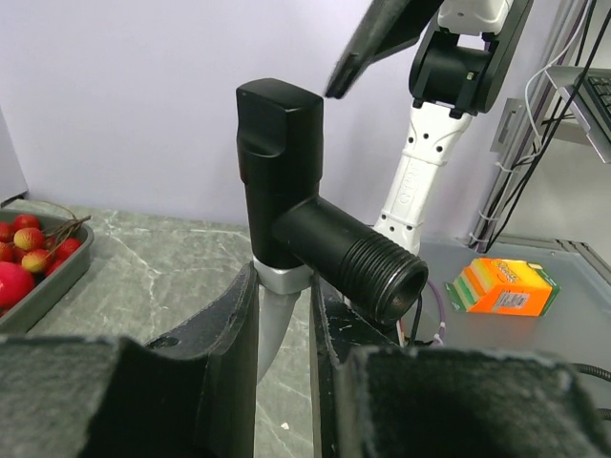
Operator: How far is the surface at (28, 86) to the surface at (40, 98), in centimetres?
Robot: 2.8 cm
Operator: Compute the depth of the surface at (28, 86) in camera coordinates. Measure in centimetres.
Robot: 71.9 cm
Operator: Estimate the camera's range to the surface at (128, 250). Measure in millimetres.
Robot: 692 mm
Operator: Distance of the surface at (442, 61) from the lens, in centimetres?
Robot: 40.7 cm
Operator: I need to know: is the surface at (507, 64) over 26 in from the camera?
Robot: no
